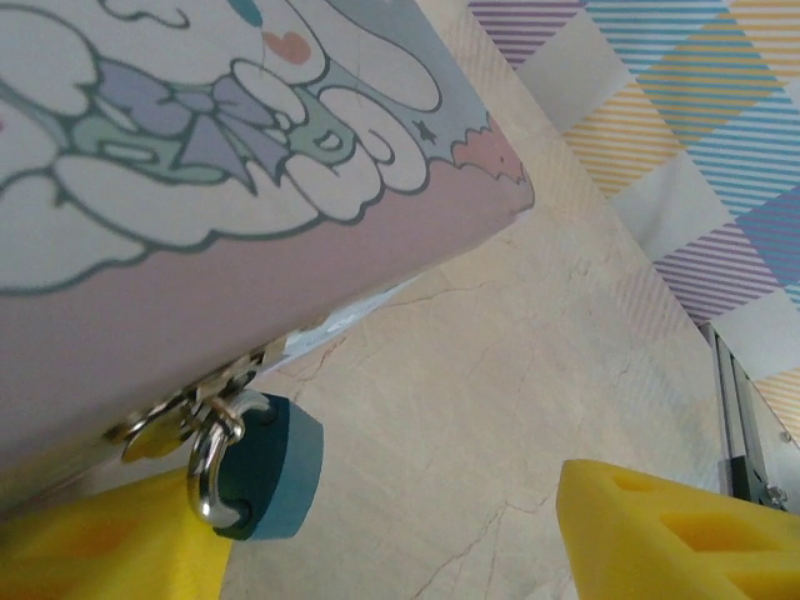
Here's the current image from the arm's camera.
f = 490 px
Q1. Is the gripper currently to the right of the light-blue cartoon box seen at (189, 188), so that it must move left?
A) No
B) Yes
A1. B)

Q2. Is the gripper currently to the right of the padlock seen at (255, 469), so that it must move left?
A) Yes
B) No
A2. A)

